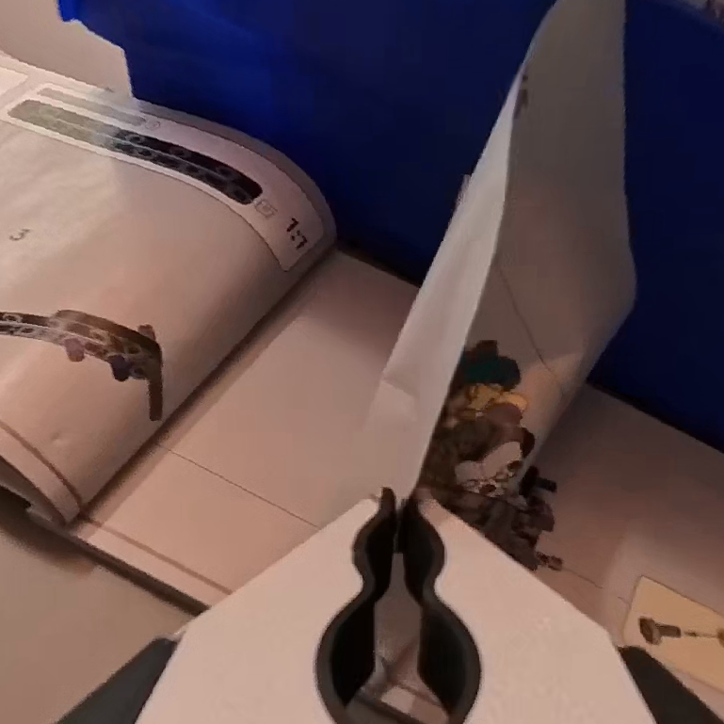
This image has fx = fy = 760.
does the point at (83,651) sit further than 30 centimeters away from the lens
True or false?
false
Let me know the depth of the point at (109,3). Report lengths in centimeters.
approx. 25.7 centimeters
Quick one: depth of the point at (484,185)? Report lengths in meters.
approx. 0.147 meters
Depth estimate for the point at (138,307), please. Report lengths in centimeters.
approx. 20.2 centimeters
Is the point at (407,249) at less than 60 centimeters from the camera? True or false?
true
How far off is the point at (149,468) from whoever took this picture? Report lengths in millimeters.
approx. 192 millimeters
